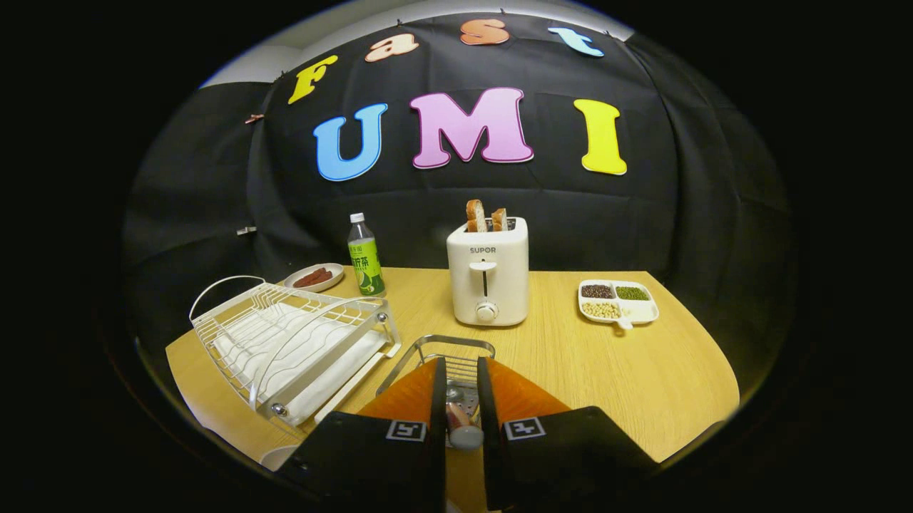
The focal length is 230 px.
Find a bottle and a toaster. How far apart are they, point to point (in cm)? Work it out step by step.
Bottle: pixel (362, 244), depth ≈ 43.3 cm
Toaster: pixel (486, 254), depth ≈ 31.1 cm
Difference across the image ≈ 23.3 cm
Depth difference = 43.3 - 31.1 = 12.2 cm
Straight-line distance = √(difference across the image² + depth difference²) = √(23.3² + 12.2²) = 26.3 cm
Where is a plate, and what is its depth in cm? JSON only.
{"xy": [334, 268], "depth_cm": 66.6}
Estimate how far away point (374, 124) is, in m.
0.56
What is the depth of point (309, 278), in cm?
58.7
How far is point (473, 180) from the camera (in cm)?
60.0
